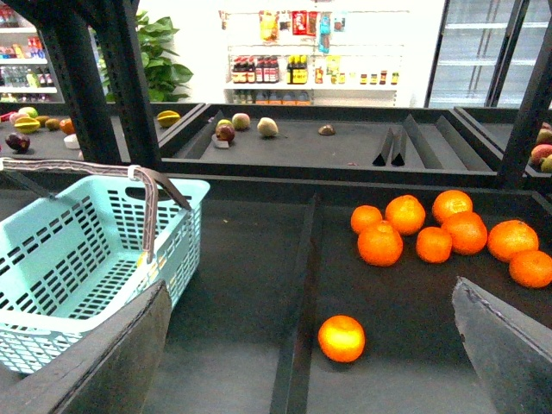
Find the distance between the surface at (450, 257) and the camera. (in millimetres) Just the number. 757
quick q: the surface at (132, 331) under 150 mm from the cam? yes
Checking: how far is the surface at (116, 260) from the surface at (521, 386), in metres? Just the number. 0.801
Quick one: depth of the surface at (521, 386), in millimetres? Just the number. 76
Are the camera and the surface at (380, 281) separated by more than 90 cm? no
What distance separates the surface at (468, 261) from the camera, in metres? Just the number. 0.741
